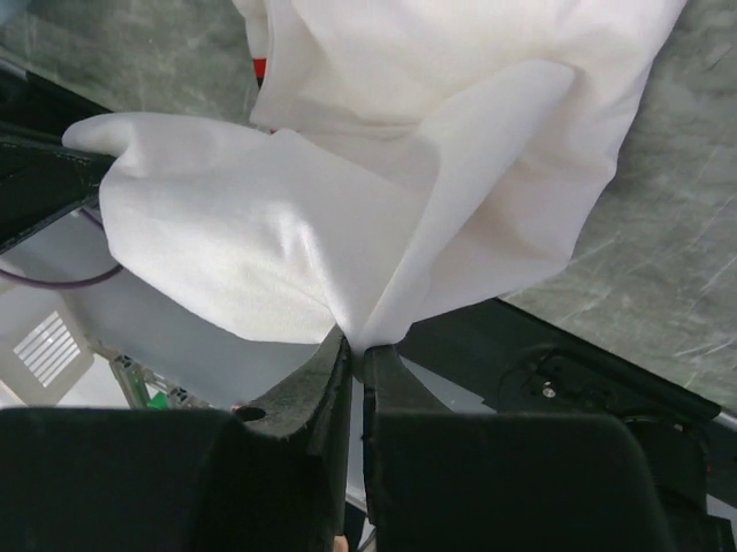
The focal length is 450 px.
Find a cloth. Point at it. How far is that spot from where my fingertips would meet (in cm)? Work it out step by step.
Where the fingertips would meet: at (361, 330), depth ~ 14.9 cm
Cloth: at (370, 242), depth ~ 15.0 cm
Ahead = object depth - fingertip depth = 15.0 - 14.9 = 0.1 cm
Right of the fingertips ~ 0.3 cm
Down from the fingertips ~ -2.9 cm
Distance = sqrt(ahead**2 + right**2 + down**2) = sqrt(0.1**2 + 0.3**2 + (-2.9)**2) = 2.9 cm
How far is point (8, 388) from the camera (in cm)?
65.4
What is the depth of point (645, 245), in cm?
26.8
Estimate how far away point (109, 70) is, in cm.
36.9
